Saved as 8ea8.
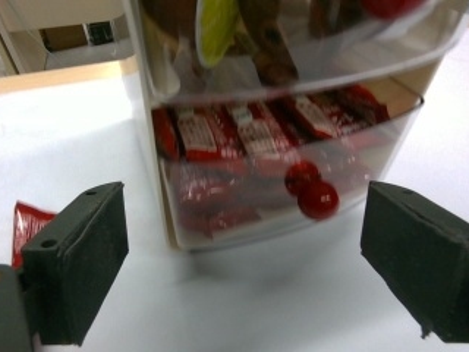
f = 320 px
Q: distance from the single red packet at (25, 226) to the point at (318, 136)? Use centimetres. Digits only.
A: 16.0
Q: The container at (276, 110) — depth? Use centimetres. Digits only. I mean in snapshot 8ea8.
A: 15.5
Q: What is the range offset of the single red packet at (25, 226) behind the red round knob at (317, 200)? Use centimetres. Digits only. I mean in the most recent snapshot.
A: 3.7
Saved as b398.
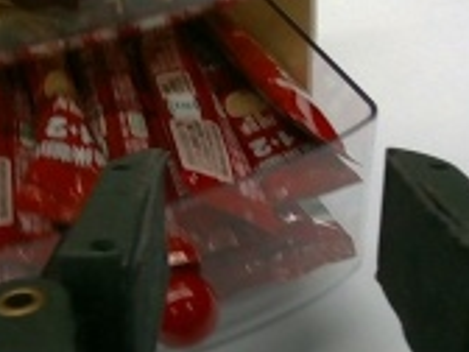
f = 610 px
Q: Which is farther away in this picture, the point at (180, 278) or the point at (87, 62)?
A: point at (87, 62)
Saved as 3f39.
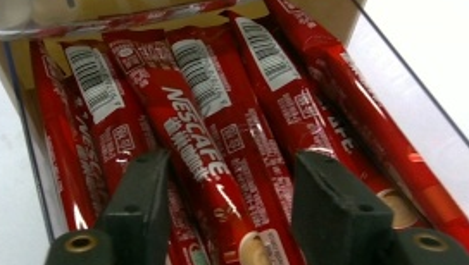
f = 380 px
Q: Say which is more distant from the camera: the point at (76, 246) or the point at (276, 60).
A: point at (276, 60)
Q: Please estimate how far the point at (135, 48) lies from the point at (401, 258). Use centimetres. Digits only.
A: 10.9
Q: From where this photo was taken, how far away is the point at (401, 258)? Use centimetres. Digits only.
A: 6.4
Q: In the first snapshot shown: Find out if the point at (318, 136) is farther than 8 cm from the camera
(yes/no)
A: Yes
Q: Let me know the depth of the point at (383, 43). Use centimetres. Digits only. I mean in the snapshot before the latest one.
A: 32.5
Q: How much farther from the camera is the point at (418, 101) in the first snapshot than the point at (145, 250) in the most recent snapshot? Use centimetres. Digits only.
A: 8.1
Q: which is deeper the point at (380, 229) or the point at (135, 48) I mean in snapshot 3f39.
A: point at (135, 48)
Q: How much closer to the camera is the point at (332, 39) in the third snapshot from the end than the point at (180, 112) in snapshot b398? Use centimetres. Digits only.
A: 7.5
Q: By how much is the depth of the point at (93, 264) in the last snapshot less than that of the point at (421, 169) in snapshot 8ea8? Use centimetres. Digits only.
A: 17.5
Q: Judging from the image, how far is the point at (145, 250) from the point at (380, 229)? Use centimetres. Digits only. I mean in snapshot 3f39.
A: 4.3
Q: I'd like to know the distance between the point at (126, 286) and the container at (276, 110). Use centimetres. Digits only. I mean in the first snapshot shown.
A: 11.8
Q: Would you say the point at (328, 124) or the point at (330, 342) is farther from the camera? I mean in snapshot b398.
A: point at (330, 342)
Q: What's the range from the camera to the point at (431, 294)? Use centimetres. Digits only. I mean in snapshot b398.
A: 8.7
